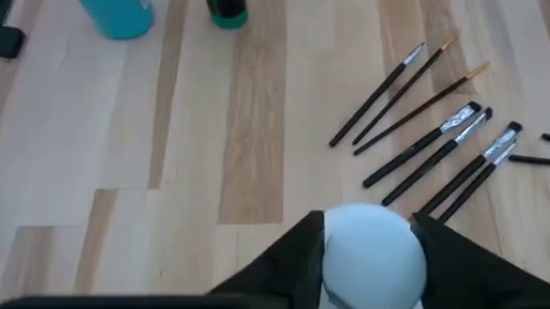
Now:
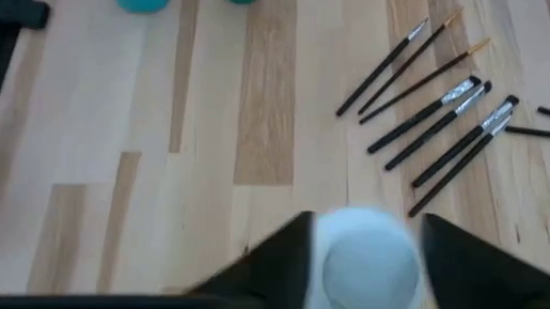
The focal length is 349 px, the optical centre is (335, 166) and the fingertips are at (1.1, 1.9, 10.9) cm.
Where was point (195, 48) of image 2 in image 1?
[179, 76]
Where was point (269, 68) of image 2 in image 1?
[257, 96]
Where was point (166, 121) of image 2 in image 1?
[145, 155]
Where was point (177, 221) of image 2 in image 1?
[155, 266]
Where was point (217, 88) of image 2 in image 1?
[201, 118]
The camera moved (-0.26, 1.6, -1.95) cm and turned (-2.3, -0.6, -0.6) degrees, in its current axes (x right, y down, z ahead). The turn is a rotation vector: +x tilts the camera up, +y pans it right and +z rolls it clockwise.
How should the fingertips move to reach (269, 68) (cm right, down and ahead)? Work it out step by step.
In image 1: (257, 96)
Lens distortion: small, but the point shifts too little to triangulate reliably
Estimated depth ≈ 30.8 cm
Right of the camera = (x - centre x) · depth / focal length = (269 - 335) · 30.8 / 349 = -5.8 cm
Down from the camera = (y - centre y) · depth / focal length = (68 - 166) · 30.8 / 349 = -8.6 cm
Offset = (right, down, depth) - fingertips = (-5.8, -8.6, 30.8) - (1.1, 1.9, 10.9) = (-6.9, -10.5, 19.9) cm
Is that point where the fingertips would close? no
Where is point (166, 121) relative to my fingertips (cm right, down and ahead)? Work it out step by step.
In image 1: (145, 155)
Lens distortion: small
Corrected for the turn = (145, 155) rotated by (2.3, 0.6, 0.6) degrees = (150, 139)
Parallax in y = 139 - 121 = 18 px
Pixels from centre = 139 - 166 = -27 px
Depth = (focal length · move down - pixels from centre · move ahead) / parallax = (349 · 1.6 - (-27) · (-1.95)) / 18 = (558.4 - 52.65) / 18 = 505.75 / 18 = 28.1 cm
Right of the camera = (x - centre x) · depth / focal length = (166 - 335) · 28.1 / 349 = -13.6 cm
Down from the camera = (y - centre y) · depth / focal length = (121 - 166) · 28.1 / 349 = -3.6 cm
Offset = (right, down, depth) - fingertips = (-13.6, -3.6, 28.1) - (1.1, 1.9, 10.9) = (-14.7, -5.5, 17.2) cm
Is that point where the fingertips would close? no
